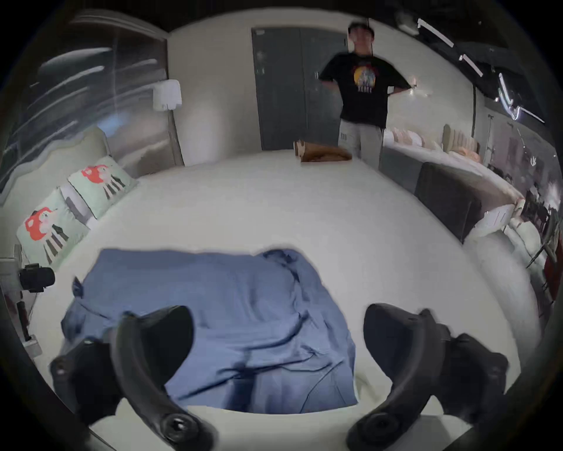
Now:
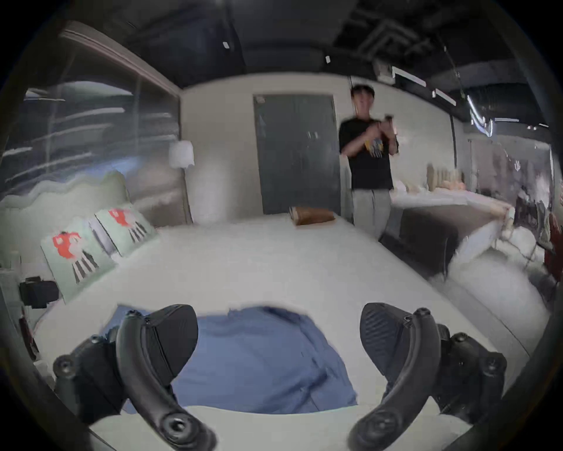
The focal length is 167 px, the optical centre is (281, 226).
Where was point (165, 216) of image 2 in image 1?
[152, 163]
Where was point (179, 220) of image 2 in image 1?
[167, 164]
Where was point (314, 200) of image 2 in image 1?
[319, 142]
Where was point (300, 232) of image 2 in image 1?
[307, 169]
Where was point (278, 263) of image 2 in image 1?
[276, 211]
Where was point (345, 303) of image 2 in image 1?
[384, 289]
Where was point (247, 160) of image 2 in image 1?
[244, 97]
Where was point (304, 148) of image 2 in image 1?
[310, 85]
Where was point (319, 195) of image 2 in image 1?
[326, 137]
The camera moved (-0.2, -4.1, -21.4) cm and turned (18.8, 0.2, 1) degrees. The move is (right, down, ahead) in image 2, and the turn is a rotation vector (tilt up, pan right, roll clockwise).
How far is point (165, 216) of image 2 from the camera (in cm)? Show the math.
In image 1: (152, 163)
Lens distortion: too large to triangulate
Estimated depth ≈ 202.7 cm
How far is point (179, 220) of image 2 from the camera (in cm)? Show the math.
In image 1: (167, 164)
Lens distortion: too large to triangulate
Estimated depth ≈ 237.8 cm
